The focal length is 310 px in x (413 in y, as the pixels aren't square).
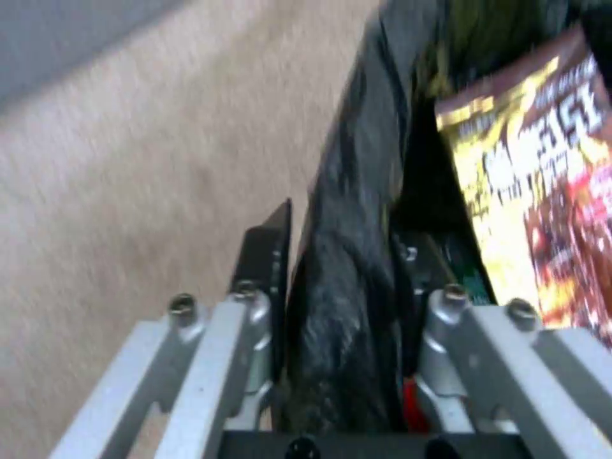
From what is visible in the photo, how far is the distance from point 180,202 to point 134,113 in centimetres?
11.5

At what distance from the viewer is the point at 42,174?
351 millimetres

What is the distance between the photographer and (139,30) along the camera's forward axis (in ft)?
1.374

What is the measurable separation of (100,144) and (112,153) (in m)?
0.017

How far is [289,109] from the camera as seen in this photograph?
0.442 meters

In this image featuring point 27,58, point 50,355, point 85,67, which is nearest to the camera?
point 50,355

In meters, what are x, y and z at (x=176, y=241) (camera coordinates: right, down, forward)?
(-0.150, 0.011, 0.357)

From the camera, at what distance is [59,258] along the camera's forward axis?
1.078 feet

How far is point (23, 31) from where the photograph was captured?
1.061ft

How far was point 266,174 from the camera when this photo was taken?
1.325 ft

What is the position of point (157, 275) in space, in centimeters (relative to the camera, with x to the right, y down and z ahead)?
(-16.4, 3.9, 34.1)

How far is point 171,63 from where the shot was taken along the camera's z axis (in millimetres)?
430

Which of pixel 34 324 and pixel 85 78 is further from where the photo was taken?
pixel 85 78

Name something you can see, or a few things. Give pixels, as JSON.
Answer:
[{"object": "wrapper", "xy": [542, 210]}]

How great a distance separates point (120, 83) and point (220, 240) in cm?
21.4

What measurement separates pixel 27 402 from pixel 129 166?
0.204m

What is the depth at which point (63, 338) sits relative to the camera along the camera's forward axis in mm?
306

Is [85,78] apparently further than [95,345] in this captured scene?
Yes
